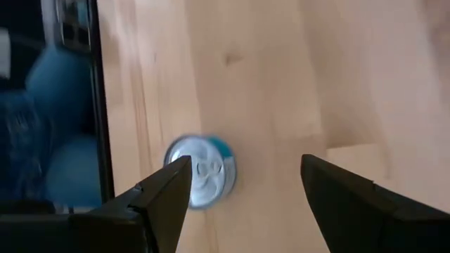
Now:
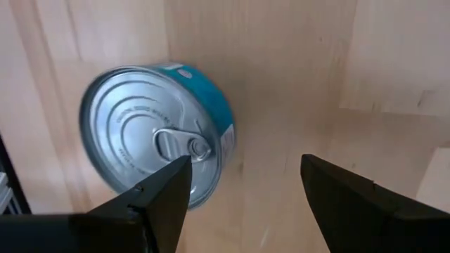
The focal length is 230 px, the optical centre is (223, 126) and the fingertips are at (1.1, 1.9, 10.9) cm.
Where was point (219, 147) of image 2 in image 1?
[224, 165]
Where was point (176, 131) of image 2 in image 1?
[205, 161]
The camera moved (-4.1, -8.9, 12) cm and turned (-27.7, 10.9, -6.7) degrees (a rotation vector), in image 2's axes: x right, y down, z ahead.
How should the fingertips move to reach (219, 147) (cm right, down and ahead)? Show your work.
Same point in image 1: (224, 165)
Lens distortion: small
Without the rotation = (224, 165) rotated by (27.7, -10.9, 6.7) degrees = (180, 48)
Shift in y = 48 − 147 = -99 px
Pixels from centre = 48 − 126 = -78 px
Depth = (focal length × move down − pixels from centre × move ahead) ÷ shift = (230 × (-8.9) − (-78) × 12) ÷ (-99) = (-2047 − (-936)) ÷ (-99) = -1111 ÷ (-99) = 11.2 cm
Right of the camera = (x − centre x) × depth ÷ focal length = (219 − 223) × 11.2 ÷ 230 = -0.2 cm
Down from the camera = (y − centre y) × depth ÷ focal length = (147 − 126) × 11.2 ÷ 230 = 1.0 cm
From the fingertips = (right, down, depth) − fingertips = (-0.2, 1.0, 11.2) − (1.1, 1.9, 10.9) = (-1.3, -0.9, 0.3) cm
Between the fingers? maybe
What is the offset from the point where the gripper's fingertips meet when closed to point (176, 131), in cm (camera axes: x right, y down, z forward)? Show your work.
Same point in image 1: (205, 161)
Lens distortion: small
Without the rotation = (205, 161) rotated by (27.7, -10.9, 6.7) degrees = (160, 40)
Shift in y = 40 − 131 = -91 px
Pixels from centre = 40 − 126 = -86 px
Depth = (focal length × move down − pixels from centre × move ahead) ÷ shift = (230 × (-8.9) − (-86) × 12) ÷ (-91) = (-2047 − (-1032)) ÷ (-91) = -1015 ÷ (-91) = 11.2 cm
Right of the camera = (x − centre x) × depth ÷ focal length = (176 − 223) × 11.2 ÷ 230 = -2.3 cm
Down from the camera = (y − centre y) × depth ÷ focal length = (131 − 126) × 11.2 ÷ 230 = 0.2 cm
From the fingertips = (right, down, depth) − fingertips = (-2.3, 0.2, 11.2) − (1.1, 1.9, 10.9) = (-3.4, -1.7, 0.3) cm
Between the fingers? maybe
